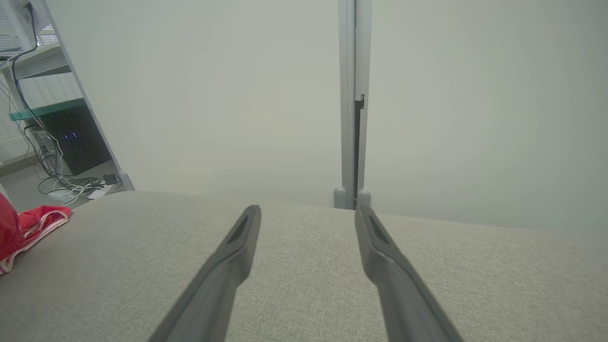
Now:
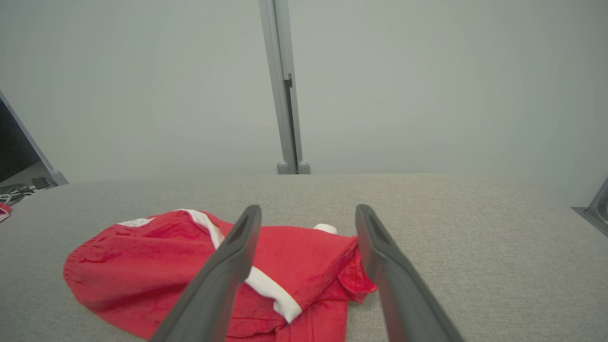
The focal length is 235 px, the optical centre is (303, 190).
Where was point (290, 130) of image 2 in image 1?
[354, 155]
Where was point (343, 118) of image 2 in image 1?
[419, 147]
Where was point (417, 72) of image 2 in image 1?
[524, 100]
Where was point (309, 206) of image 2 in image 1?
hidden
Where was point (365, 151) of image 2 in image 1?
[441, 187]
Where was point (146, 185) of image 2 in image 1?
[201, 205]
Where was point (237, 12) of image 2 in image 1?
[313, 28]
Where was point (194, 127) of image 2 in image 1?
[253, 144]
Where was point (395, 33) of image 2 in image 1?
[500, 53]
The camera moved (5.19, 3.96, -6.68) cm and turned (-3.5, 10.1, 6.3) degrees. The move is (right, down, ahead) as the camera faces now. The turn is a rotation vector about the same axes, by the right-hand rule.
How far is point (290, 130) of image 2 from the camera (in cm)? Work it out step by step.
Same point in image 1: (354, 155)
Lens distortion: small
Corrected for the turn = (354, 155) rotated by (3.5, -10.1, -6.3) degrees = (307, 138)
Shift in x = 307 − 290 = 17 px
Pixels from centre = 307 − 303 = 4 px
Depth = (focal length × move right − pixels from centre × move ahead) / shift = (235 × 5.19 − 4 × (-6.68)) / 17 = (1219.65 − (-26.72)) / 17 = 1246.37 / 17 = 73.3 cm
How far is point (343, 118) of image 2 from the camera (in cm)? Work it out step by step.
Same point in image 1: (419, 147)
Lens distortion: small
Corrected for the turn = (419, 147) rotated by (3.5, -10.1, -6.3) degrees = (367, 126)
Shift in x = 367 − 343 = 24 px
Pixels from centre = 367 − 303 = 64 px
Depth = (focal length × move right − pixels from centre × move ahead) / shift = (235 × 5.19 − 64 × (-6.68)) / 24 = (1219.65 − (-427.52)) / 24 = 1647.17 / 24 = 68.6 cm
